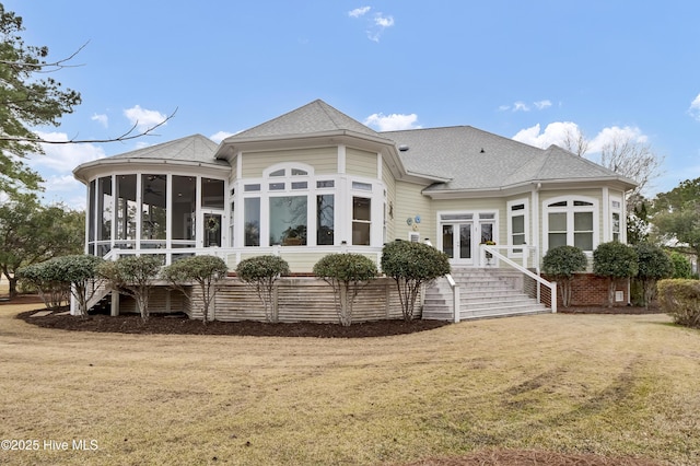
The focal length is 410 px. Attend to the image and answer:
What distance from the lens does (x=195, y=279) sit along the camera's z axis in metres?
9.27

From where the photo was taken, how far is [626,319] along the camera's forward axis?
34.6 feet

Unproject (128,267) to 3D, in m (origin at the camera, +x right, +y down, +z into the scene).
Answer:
(-4.95, 0.77, 9.16)

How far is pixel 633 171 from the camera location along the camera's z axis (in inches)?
1077

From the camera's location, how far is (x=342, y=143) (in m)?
10.8

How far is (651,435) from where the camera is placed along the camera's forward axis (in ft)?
11.1

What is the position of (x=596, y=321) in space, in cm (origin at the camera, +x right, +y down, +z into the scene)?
(617, 220, 1026)

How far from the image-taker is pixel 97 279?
10383 mm

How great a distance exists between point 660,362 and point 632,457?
3525 mm

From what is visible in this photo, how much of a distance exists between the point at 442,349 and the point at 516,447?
3760mm

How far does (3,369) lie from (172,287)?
493 cm

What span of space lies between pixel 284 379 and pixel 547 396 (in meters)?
3.05

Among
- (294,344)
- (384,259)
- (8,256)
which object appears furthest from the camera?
(8,256)

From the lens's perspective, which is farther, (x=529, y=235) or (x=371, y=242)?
(x=529, y=235)

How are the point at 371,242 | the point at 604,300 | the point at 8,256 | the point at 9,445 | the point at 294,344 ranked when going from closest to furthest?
the point at 9,445
the point at 294,344
the point at 371,242
the point at 604,300
the point at 8,256

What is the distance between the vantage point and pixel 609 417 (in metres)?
3.78

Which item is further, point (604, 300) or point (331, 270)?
point (604, 300)

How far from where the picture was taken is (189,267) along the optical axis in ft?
29.6

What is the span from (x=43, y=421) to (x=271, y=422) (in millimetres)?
2104

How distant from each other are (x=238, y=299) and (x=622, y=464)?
8.36 meters

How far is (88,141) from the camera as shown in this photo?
3824 mm

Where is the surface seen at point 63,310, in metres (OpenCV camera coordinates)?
(-9.11, 2.46, 13.06)

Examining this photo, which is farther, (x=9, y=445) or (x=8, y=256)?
(x=8, y=256)
